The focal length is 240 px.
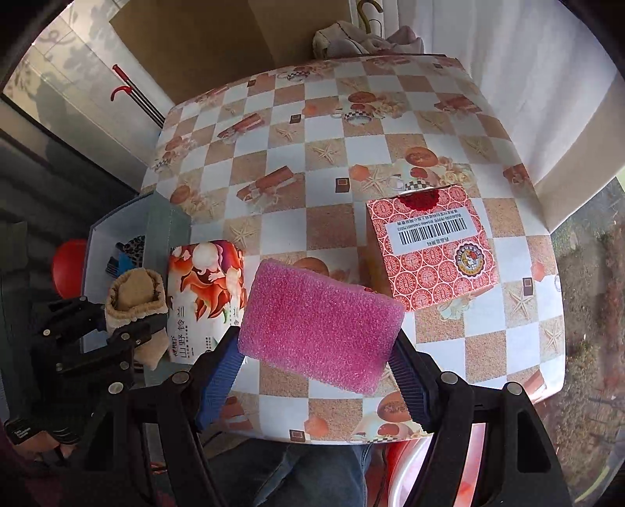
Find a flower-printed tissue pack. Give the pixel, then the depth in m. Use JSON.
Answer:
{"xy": [207, 289], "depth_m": 0.257}

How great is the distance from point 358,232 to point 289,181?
0.437 feet

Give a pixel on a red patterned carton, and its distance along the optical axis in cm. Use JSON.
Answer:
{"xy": [434, 246], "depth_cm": 13.8}

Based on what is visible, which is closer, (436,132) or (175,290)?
(175,290)

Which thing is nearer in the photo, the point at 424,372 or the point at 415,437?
the point at 424,372

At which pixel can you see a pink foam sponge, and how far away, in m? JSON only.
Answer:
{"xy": [318, 324], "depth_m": 0.102}

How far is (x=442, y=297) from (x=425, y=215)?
0.054m

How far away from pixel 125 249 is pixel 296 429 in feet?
1.127

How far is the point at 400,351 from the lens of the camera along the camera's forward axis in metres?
0.092

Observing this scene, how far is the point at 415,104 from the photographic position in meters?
0.341

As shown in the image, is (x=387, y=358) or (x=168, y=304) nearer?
(x=387, y=358)

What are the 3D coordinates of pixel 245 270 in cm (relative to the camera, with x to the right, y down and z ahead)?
(-9.7, 0.5, 32.5)

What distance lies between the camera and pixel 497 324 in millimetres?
240

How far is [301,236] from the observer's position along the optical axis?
0.321 metres

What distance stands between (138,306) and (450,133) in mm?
475

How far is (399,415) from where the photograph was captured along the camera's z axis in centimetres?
23.4

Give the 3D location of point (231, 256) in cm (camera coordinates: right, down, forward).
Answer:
(-10.3, -1.2, 28.5)

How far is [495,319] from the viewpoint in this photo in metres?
0.242

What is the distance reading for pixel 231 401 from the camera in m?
0.277

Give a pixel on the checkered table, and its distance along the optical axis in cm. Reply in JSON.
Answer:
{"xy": [324, 156], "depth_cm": 34.6}

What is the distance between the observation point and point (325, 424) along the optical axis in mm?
249
